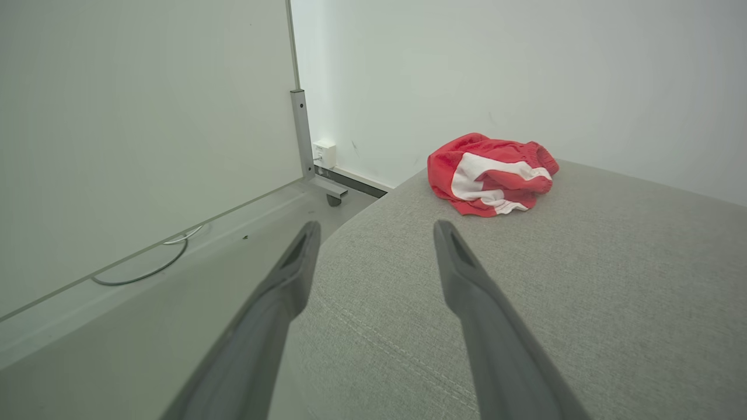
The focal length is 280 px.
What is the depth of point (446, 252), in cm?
9.6
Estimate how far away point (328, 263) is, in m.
0.323
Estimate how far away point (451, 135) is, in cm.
79.3
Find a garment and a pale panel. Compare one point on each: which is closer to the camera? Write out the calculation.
Garment: pixel (491, 174), depth ≈ 32.6 cm
Pale panel: pixel (128, 128), depth ≈ 61.0 cm
Depths: 32.6 < 61.0
Answer: garment
